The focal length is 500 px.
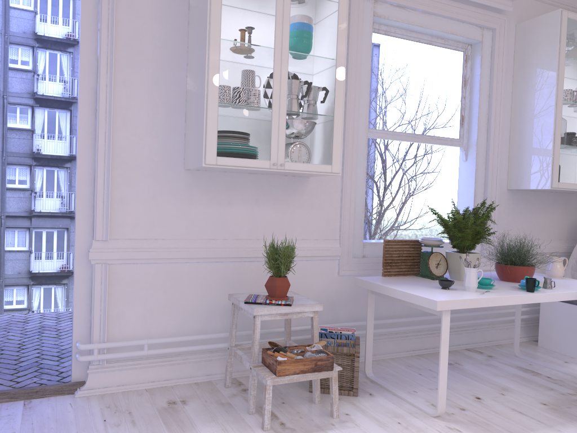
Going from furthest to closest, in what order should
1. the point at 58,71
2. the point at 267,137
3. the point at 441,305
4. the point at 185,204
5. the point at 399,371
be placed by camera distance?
the point at 58,71 > the point at 399,371 > the point at 185,204 > the point at 267,137 > the point at 441,305

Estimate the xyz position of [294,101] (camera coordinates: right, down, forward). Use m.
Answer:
(0.04, -0.63, 2.74)

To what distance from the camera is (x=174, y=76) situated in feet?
9.32

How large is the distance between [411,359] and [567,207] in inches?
82.6

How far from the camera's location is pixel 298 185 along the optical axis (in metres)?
3.21

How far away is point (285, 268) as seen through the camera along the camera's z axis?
8.63 feet

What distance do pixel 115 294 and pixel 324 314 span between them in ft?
4.42

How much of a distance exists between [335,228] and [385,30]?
1.49m

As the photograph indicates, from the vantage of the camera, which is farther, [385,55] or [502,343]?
[502,343]

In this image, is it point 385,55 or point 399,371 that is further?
point 385,55

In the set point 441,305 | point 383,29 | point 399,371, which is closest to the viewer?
point 441,305

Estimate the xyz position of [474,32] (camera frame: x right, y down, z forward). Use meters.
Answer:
(1.43, -1.41, 3.84)

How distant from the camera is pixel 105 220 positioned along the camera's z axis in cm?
269

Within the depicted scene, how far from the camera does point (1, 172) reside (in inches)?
213

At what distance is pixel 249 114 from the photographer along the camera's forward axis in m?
2.63

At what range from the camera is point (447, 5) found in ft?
12.0

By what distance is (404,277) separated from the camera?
10.4 ft

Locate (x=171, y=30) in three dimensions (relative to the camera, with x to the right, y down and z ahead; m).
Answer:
(-0.66, -1.05, 2.82)

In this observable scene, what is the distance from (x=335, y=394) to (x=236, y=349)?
0.60m

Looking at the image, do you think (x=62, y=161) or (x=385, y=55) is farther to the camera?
(x=62, y=161)

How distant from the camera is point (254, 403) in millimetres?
2512

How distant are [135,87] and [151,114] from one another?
16 cm

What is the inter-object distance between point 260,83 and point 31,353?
7.65 feet
